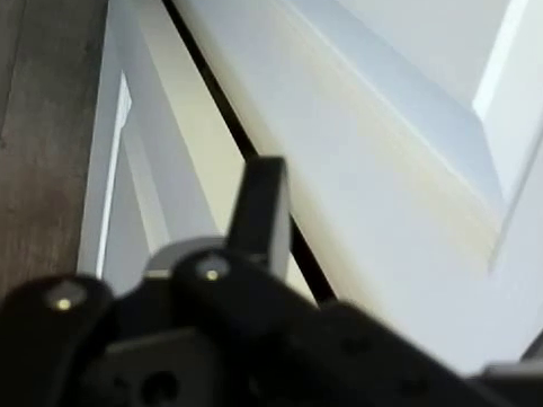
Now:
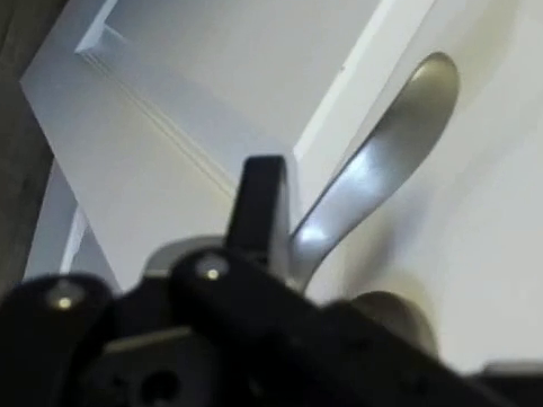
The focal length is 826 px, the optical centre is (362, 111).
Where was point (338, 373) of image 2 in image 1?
on the gripper
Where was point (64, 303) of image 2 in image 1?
on the gripper
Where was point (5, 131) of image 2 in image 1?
out of view
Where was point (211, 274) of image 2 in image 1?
on the gripper
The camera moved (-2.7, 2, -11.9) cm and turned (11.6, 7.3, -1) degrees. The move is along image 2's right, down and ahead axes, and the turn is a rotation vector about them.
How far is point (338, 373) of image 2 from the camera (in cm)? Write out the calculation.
Match in image 1: it moves with the camera, so can't triangulate
Estimated depth ≈ 8.7 cm
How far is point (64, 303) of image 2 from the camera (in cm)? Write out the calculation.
Match in image 1: it moves with the camera, so can't triangulate
Estimated depth ≈ 10.4 cm
